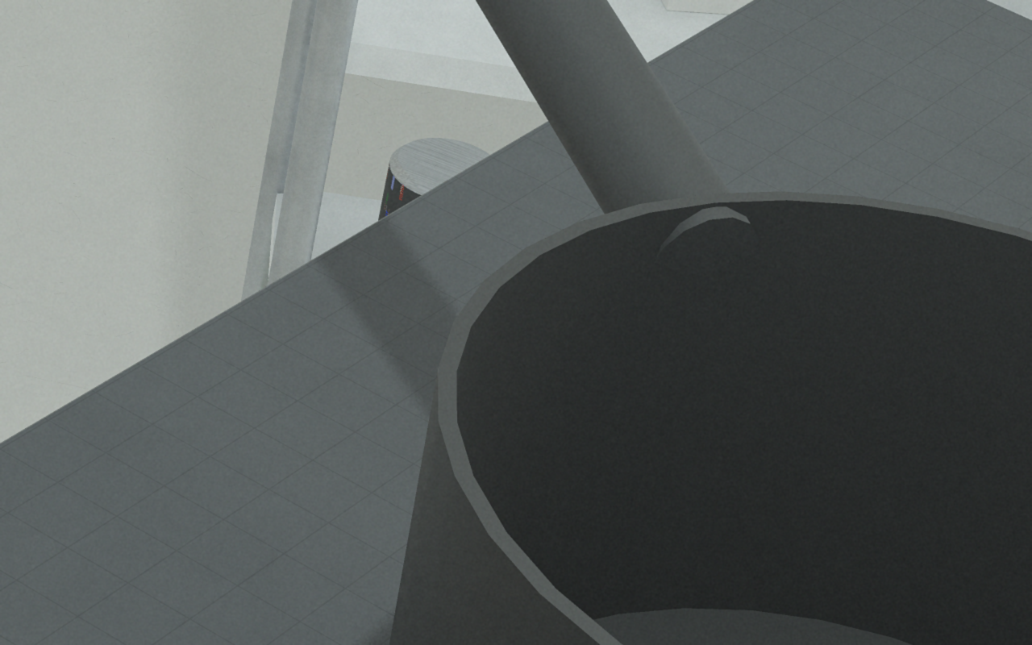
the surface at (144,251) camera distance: 2.459 metres
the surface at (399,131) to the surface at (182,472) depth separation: 2.013 metres
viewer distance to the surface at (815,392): 0.631 metres
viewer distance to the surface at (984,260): 0.616 metres
